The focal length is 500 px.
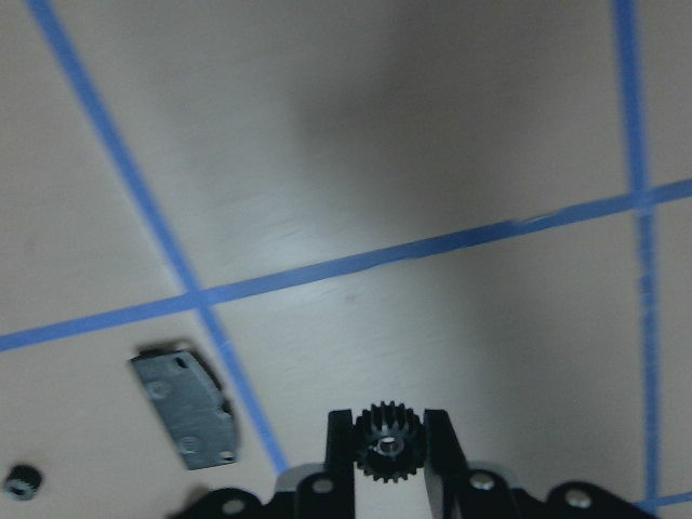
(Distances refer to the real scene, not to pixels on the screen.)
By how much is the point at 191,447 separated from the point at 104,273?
0.396 ft

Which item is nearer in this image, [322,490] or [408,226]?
[322,490]

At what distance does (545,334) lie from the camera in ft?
0.940

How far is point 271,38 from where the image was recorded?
214 millimetres

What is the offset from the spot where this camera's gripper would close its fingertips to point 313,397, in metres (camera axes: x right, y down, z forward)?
(-0.034, 0.025, 0.142)

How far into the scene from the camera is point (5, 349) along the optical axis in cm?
28.3

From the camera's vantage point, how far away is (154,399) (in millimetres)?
290

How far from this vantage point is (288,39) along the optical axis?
0.704 feet

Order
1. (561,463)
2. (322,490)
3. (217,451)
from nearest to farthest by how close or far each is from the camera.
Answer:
(322,490)
(217,451)
(561,463)

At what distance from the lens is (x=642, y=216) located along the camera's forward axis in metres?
0.255

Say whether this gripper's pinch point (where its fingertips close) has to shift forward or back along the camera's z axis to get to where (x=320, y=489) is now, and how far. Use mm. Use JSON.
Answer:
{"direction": "back", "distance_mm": 49}

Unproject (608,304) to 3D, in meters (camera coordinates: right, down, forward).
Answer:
(0.144, 0.024, 0.278)

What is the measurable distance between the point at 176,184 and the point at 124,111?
39mm

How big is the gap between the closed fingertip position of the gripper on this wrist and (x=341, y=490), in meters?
0.052

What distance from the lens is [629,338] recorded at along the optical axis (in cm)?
28.9

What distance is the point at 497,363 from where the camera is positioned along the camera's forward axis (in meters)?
0.295

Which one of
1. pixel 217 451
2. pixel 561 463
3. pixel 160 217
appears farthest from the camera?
pixel 561 463

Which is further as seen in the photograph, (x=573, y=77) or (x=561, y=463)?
(x=561, y=463)

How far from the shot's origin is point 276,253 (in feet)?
0.852

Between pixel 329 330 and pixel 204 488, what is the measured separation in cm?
15.3

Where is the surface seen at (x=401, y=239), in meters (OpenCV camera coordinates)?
(0.027, -0.011, 0.258)

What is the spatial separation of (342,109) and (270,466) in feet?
0.761

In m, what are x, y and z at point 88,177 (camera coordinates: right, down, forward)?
(-0.125, -0.040, 0.240)

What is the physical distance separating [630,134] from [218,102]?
7.56 inches

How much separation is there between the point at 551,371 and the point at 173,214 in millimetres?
232

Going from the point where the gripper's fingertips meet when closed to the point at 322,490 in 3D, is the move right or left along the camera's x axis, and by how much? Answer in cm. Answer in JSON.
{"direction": "left", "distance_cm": 1.8}
